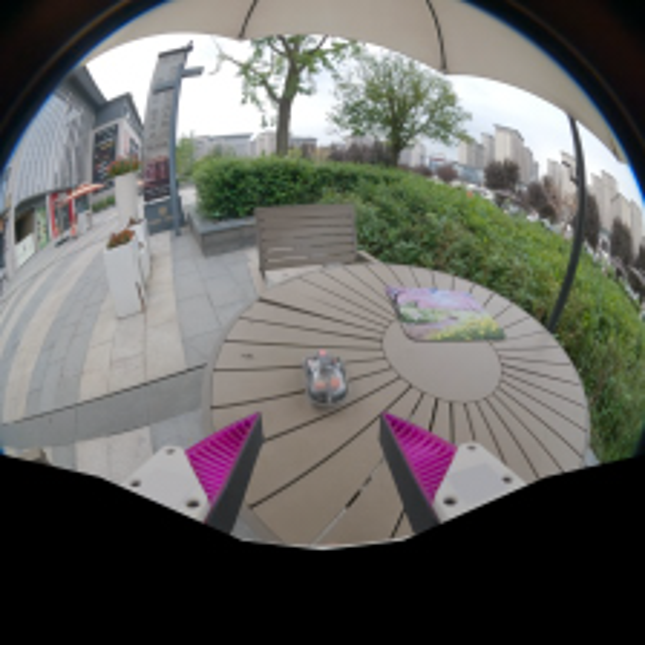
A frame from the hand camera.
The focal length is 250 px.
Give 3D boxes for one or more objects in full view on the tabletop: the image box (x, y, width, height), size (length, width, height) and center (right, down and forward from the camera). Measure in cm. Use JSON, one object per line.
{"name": "clear plastic container", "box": [305, 348, 43, 58], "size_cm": [8.0, 5.5, 2.5], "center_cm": [0.4, 8.4, 35.2]}

